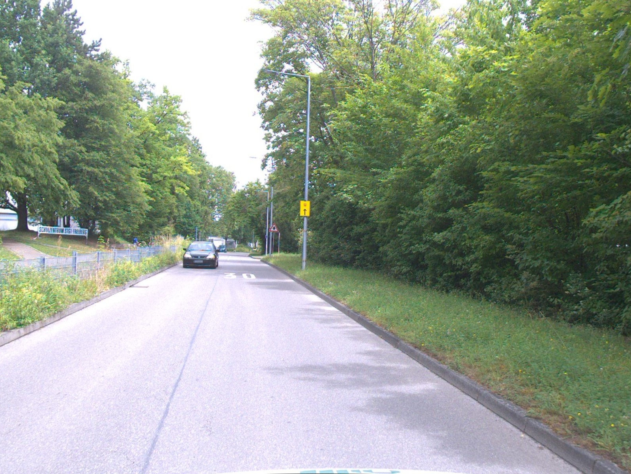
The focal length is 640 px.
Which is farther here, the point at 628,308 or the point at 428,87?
the point at 428,87

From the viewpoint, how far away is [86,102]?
4981 centimetres

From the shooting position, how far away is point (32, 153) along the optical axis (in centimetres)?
3832

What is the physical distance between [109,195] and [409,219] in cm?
3760

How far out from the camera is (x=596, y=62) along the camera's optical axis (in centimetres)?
955

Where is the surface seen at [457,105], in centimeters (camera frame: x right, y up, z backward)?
(333, 294, -1494)

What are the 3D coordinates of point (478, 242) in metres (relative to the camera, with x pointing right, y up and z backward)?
(3.40, -0.12, -13.30)

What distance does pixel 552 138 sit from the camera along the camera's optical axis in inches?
442

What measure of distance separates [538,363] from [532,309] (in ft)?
17.8

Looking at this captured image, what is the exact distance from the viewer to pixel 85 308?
44.6ft

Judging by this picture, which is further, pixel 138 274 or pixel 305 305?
pixel 138 274

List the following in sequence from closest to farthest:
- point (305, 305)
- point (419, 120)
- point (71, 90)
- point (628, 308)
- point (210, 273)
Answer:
point (628, 308)
point (305, 305)
point (419, 120)
point (210, 273)
point (71, 90)

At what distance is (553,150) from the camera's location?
36.1 feet

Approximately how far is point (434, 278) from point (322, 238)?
13.9m

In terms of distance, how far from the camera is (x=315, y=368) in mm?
7569

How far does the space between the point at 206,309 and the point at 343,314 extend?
3020 mm

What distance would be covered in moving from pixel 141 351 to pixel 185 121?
6323 centimetres

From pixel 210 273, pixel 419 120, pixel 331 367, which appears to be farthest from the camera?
pixel 210 273

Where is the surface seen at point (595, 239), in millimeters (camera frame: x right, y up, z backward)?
(4259, -37, -9669)

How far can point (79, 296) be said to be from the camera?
535 inches

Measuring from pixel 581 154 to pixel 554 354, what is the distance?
3.58 m

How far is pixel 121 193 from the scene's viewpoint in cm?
5567

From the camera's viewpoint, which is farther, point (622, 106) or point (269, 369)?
point (622, 106)
